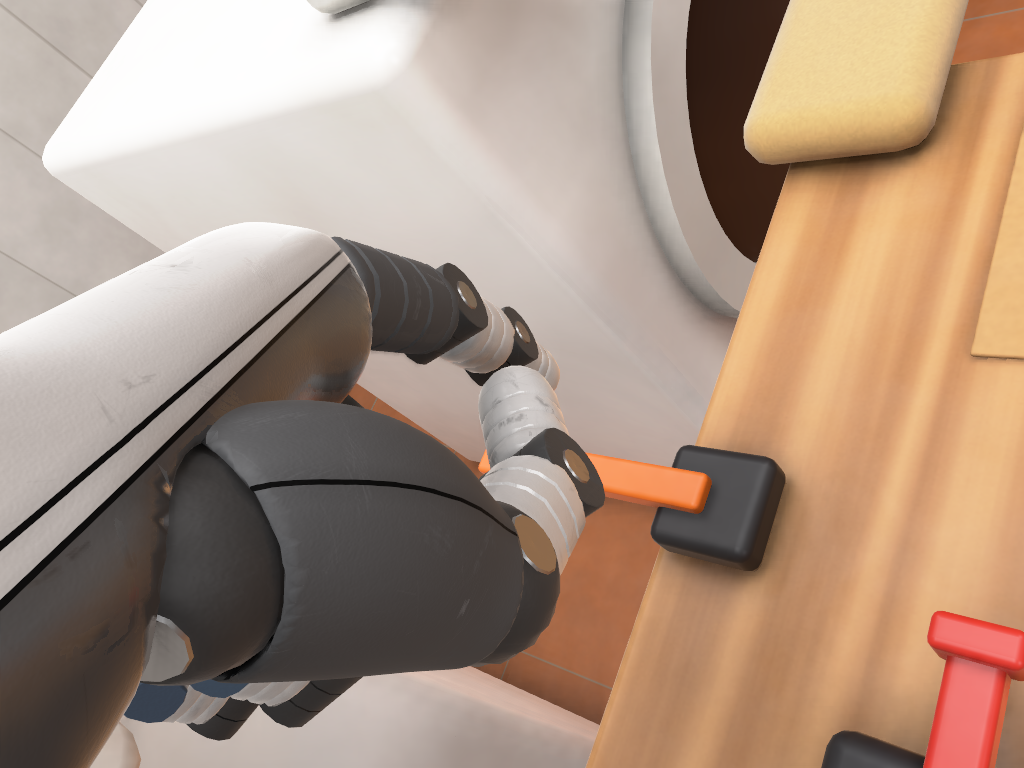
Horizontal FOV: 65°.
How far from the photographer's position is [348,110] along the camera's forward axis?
55.4 cm

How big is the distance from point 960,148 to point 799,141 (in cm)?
7.6

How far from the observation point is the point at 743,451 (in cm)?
38.2

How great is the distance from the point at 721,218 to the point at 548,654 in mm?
718

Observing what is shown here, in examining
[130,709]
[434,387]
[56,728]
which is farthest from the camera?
[434,387]

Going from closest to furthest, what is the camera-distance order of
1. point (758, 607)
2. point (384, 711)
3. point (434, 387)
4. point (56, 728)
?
point (56, 728) → point (758, 607) → point (384, 711) → point (434, 387)

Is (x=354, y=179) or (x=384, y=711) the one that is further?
(x=354, y=179)

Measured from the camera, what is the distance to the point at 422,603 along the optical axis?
0.388ft

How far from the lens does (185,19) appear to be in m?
0.82

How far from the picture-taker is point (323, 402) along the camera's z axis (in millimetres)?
120

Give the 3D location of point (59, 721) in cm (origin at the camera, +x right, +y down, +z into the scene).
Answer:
(-4.4, 3.3, 7.8)

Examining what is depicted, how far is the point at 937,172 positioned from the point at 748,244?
17.80 inches

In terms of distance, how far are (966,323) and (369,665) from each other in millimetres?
326

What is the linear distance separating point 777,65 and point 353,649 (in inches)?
17.07

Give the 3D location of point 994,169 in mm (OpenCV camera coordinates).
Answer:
(229, -102, 378)

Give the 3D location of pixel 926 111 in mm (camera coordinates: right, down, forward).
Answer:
(202, -133, 389)

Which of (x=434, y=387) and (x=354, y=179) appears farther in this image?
(x=434, y=387)

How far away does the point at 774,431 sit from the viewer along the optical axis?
378 mm

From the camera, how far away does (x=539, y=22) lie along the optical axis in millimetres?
594

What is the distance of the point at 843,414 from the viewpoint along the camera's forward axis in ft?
1.19

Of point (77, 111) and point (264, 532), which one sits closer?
point (264, 532)

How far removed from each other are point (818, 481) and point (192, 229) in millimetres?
775

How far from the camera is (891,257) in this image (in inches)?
15.22
